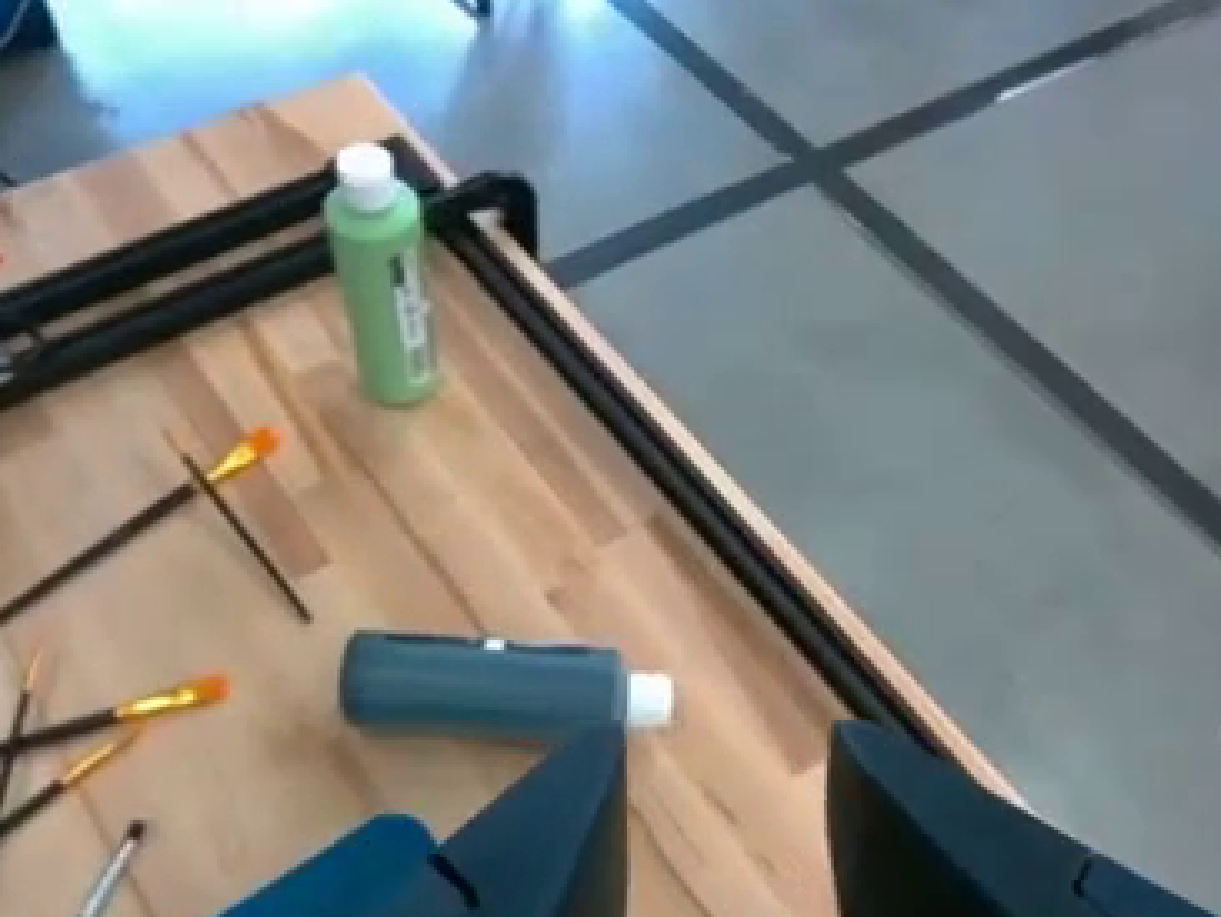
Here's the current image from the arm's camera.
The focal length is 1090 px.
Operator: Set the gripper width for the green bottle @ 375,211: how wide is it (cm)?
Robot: Somewhere near 4.6 centimetres.
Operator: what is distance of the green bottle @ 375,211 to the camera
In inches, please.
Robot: 22.2 inches from the camera.
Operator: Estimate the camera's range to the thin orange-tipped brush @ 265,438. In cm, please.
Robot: 65.5 centimetres from the camera.
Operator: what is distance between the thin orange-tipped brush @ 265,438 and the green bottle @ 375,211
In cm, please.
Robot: ~16.6 centimetres
